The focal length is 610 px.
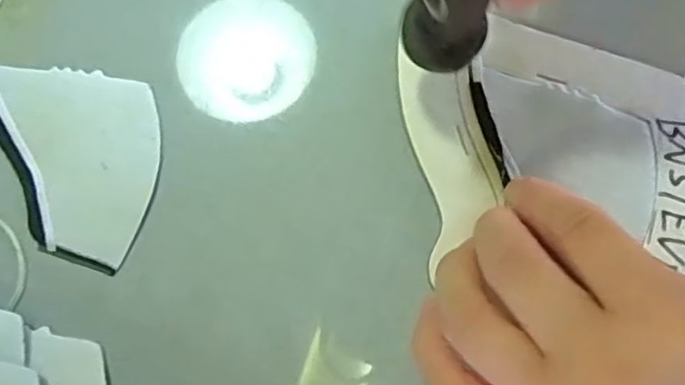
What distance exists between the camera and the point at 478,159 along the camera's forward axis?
0.775 feet

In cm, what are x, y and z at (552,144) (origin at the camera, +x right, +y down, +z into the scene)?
(8.1, -1.9, 23.6)

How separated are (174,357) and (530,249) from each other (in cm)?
13.6

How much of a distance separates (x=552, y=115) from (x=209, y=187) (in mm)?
137

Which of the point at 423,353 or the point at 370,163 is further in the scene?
the point at 370,163

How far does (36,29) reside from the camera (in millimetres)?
261

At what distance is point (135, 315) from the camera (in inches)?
9.24

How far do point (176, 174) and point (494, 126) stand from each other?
5.00 inches

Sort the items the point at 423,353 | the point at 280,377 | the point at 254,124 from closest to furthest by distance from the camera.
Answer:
the point at 423,353 → the point at 280,377 → the point at 254,124

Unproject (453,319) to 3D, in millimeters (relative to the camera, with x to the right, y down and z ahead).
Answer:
(35, 40, 191)

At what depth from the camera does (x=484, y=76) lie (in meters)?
0.24

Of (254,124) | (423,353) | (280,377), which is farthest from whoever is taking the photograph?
(254,124)

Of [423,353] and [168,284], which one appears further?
[168,284]

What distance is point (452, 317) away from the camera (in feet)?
0.63

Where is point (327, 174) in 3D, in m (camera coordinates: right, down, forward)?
(-0.006, -0.007, 0.244)

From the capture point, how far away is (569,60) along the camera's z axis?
0.796ft

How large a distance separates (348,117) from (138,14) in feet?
0.33

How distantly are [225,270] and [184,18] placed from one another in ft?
0.35

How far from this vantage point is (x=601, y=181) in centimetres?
23.3

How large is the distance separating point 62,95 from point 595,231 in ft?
0.69

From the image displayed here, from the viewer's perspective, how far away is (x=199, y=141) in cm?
24.8

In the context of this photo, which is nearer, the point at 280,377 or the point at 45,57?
the point at 280,377

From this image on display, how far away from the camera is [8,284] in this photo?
0.774 ft
